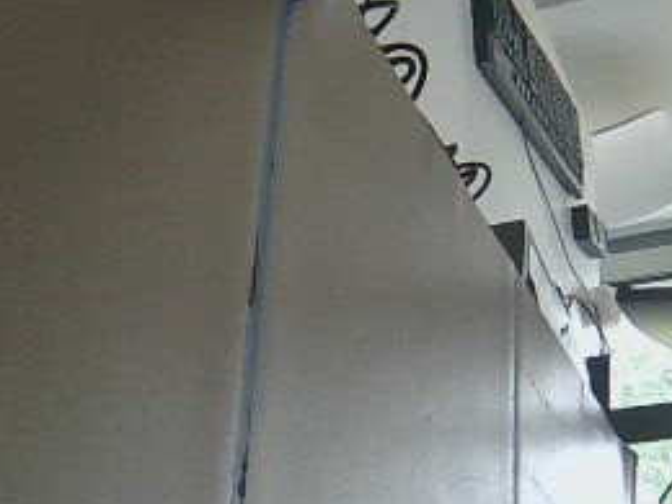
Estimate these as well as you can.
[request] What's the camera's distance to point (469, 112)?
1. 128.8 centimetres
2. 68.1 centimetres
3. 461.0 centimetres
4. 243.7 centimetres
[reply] 1
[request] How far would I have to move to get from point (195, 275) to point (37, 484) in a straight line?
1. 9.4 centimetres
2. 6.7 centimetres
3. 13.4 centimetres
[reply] 3
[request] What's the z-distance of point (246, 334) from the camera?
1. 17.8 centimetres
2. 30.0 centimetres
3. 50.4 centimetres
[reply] 3
